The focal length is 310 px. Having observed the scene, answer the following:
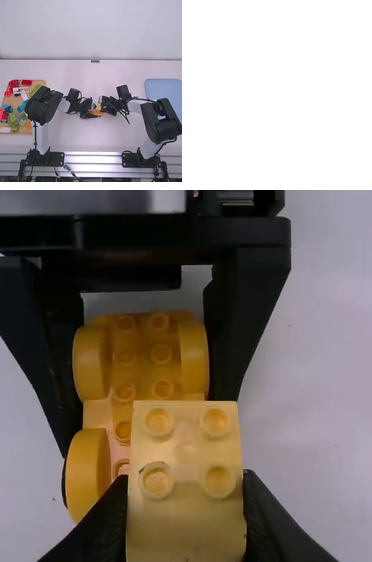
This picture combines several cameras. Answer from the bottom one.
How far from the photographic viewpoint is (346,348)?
0.163 m

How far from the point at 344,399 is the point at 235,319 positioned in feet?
0.277

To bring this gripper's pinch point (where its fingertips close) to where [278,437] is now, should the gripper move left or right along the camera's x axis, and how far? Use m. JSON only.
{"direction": "right", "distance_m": 0.044}

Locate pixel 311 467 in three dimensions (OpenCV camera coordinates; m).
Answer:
(0.058, 0.042, 0.138)

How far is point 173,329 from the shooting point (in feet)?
0.425

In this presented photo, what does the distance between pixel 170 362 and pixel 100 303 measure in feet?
0.228

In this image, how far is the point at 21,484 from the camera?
0.132 m

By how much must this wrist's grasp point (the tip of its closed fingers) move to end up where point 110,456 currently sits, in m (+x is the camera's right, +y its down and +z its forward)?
(-0.029, -0.005, 0.023)

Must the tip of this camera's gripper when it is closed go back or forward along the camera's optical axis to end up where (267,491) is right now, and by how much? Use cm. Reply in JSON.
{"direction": "back", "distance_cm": 1.7}

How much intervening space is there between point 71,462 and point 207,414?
0.053 meters

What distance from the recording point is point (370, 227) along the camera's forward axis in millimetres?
198

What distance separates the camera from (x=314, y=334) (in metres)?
0.166

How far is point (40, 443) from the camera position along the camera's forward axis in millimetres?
139

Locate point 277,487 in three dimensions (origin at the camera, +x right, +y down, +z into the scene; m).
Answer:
(0.041, 0.050, 0.135)

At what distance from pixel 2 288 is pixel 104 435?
0.061 meters

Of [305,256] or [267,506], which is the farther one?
[305,256]

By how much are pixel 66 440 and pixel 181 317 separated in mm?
70

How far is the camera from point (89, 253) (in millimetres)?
99

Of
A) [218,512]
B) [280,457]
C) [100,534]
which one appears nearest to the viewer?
[100,534]

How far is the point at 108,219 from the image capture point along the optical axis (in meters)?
0.089

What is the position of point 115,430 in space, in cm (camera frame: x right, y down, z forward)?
(-2.8, 2.1, 11.9)

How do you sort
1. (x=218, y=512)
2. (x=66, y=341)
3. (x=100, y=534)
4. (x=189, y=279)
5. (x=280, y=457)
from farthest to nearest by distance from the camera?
(x=189, y=279) → (x=280, y=457) → (x=66, y=341) → (x=218, y=512) → (x=100, y=534)

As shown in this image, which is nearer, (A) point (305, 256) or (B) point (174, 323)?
(B) point (174, 323)

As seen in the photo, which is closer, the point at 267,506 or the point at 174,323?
the point at 267,506

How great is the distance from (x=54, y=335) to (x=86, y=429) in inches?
1.51

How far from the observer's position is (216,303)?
0.389 feet

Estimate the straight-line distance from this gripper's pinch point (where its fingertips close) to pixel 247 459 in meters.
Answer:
0.053
